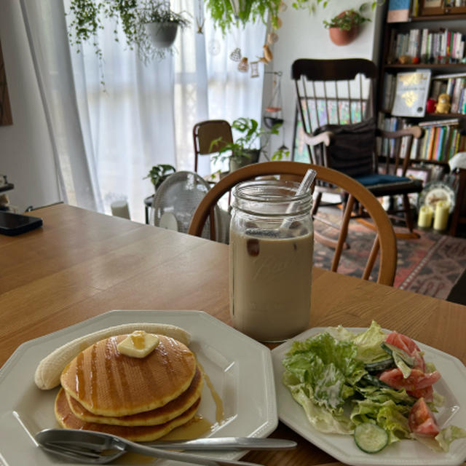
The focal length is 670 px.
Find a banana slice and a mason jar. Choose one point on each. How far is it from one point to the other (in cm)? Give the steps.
Banana slice: at (82, 342), depth: about 67.1 cm
Mason jar: at (270, 258), depth: about 71.5 cm
Difference in the image plane: about 20.7 cm
Depth difference = 71.5 - 67.1 = 4.4 cm
Straight-line distance = sqrt(difference in the image plane^2 + depth difference^2) = sqrt(20.7^2 + 4.4^2) = 21.2 cm
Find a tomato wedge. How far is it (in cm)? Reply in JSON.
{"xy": [410, 381], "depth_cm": 62.0}
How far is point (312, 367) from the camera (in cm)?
65.0
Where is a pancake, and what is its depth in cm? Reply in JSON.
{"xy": [120, 430], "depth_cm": 57.2}
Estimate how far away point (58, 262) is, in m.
0.987
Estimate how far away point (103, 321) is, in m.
0.761
